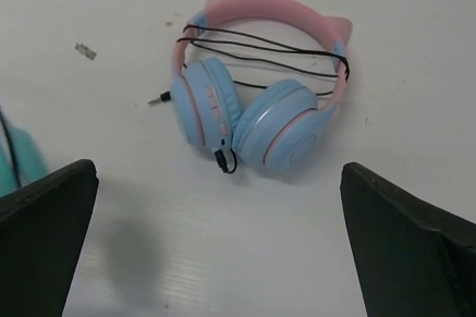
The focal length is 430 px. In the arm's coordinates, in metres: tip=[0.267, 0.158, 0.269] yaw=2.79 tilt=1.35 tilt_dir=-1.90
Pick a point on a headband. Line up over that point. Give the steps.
Headband: at (330, 32)
Where the gripper would land: (250, 272)
Gap right in the image ≈ 0.088 m
Gap up in the image ≈ 0.236 m
Image right, in the arm's axes = (cos(yaw), sin(yaw)) = (cos(2.79), sin(2.79)) = (-0.939, 0.344)
Image up, in the arm's axes = (-sin(yaw), cos(yaw)) = (-0.344, -0.939)
Move = gap right · image right + gap up · image up = 0.088 · (-0.939, 0.344) + 0.236 · (-0.344, -0.939) = (-0.164, -0.191) m
Goal = tip + move = (0.267, 0.158) + (-0.164, -0.191) = (0.103, -0.033) m
Distance to move = √((-0.164)² + (-0.191)²) = 0.252 m
Lined up before the move (within 0.02 m)? 0.252 ≥ 0.02, so no
